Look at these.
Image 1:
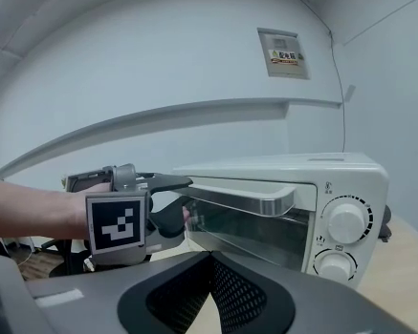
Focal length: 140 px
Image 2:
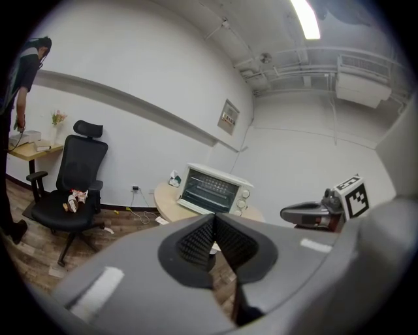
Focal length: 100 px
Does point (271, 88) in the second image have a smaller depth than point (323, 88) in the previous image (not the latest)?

no

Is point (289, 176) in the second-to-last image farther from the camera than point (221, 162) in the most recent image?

no

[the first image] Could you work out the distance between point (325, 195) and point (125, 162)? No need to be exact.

~142 centimetres

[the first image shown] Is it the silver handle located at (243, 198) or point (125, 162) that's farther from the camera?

point (125, 162)

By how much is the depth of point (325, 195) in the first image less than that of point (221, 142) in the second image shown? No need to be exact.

166 centimetres

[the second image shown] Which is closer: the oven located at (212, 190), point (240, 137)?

the oven located at (212, 190)

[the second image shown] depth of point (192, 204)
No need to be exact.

~59 centimetres

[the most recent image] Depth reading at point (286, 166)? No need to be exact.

~145 centimetres

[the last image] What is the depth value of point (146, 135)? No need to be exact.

~107 centimetres

